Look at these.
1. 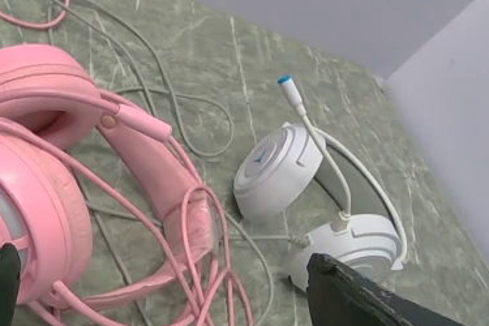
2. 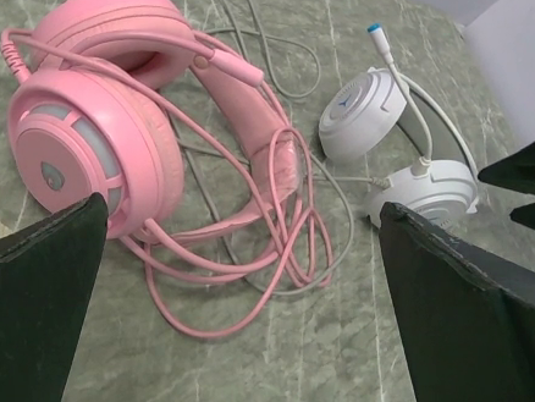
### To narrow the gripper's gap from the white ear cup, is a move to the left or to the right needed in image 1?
Right

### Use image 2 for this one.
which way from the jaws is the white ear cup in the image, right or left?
Right

